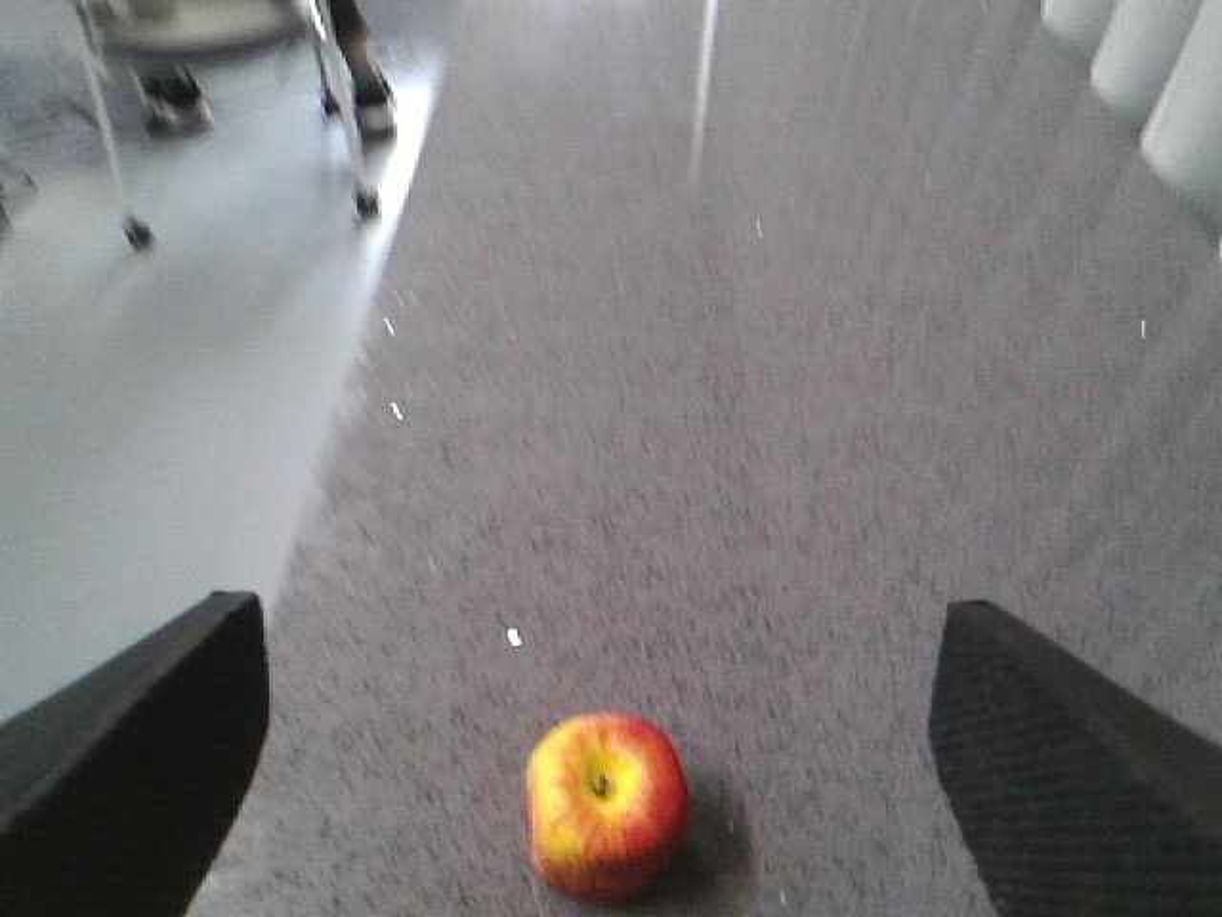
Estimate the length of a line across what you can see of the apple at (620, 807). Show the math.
Physical size ≈ 6.3 cm
Opposite edges: (527, 807), (686, 807)
Apparent size = 686 - 527 = 159 px
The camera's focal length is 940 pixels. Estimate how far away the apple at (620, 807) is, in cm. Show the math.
Distance = focal length × physical size / apparent size = 940 × 6.3 / 159 = 37.2 cm
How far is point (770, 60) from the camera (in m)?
0.993
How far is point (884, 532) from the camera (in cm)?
55.1
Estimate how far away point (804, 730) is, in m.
0.467
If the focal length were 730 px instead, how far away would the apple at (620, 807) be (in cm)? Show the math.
Distance = focal length × physical size / apparent size = 730 × 6.3 / 159 = 28.9 cm
